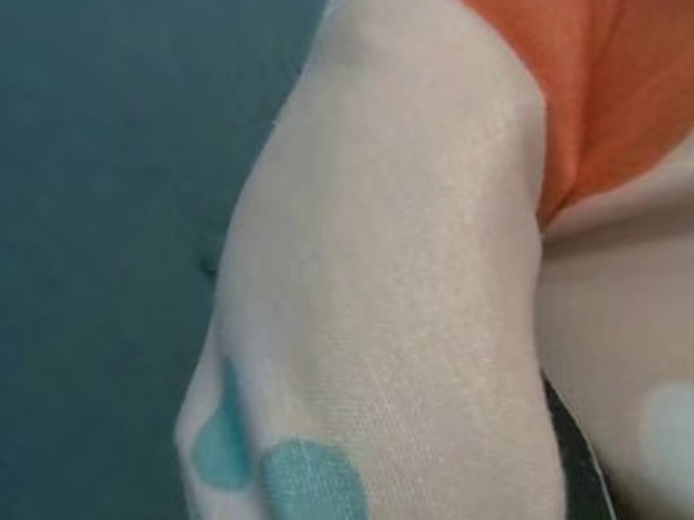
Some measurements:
**If you measured from the camera, how much farther would the spot at pixel (546, 157) be than the spot at pixel (375, 475) in metres?**
0.026

**What is the depth value of the spot at pixel (680, 30) in metres?**
0.097

**Please report the distance between the lens and the spot at pixel (514, 495). I need it in metres.**
0.062

**ok so the spot at pixel (634, 123) and the spot at pixel (526, 314), which one is further away from the camera in this shot**
spot at pixel (634, 123)

**For this image, determine the depth of the spot at pixel (605, 436). I need it in metres.**
0.082

**how far is the spot at pixel (514, 495) from the spot at pixel (375, 475) in real life
I need it in metres.**
0.012

**Quick check: how far is the spot at pixel (605, 436) from the spot at pixel (546, 157) in metres?**
0.033

